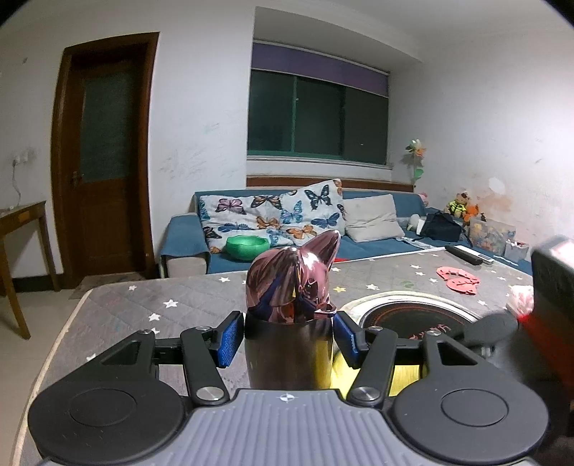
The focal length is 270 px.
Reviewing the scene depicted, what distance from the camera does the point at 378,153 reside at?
304.5 centimetres

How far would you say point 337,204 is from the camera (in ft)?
6.80

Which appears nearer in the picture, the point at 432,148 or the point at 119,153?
the point at 119,153

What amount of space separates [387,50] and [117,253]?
3415 mm

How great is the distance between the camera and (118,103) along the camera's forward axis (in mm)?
1593

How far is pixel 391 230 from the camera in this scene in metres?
2.18

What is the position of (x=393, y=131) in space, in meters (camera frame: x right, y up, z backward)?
(1.311, 1.515, -2.891)

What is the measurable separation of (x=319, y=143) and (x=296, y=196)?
119.5cm

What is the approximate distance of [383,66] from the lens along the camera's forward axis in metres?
2.59

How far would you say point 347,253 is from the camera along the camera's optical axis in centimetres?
174.1

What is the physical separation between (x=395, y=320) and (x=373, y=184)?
8.343 feet

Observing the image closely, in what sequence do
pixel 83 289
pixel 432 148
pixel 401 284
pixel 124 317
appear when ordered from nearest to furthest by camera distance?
1. pixel 124 317
2. pixel 401 284
3. pixel 83 289
4. pixel 432 148

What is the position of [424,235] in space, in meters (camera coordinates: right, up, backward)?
(1.223, 0.159, -2.181)

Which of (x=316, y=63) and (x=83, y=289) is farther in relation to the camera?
(x=316, y=63)

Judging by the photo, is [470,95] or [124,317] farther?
[470,95]

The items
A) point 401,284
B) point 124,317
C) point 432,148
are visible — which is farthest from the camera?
point 432,148

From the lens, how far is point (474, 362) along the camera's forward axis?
0.06 m

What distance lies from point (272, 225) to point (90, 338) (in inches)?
63.62

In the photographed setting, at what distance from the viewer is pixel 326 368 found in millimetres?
140

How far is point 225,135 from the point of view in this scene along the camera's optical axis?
72.34 inches

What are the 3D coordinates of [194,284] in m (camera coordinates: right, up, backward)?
(-0.191, -0.065, -0.520)

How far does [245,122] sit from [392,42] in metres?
1.93

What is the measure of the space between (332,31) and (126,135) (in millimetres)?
2157
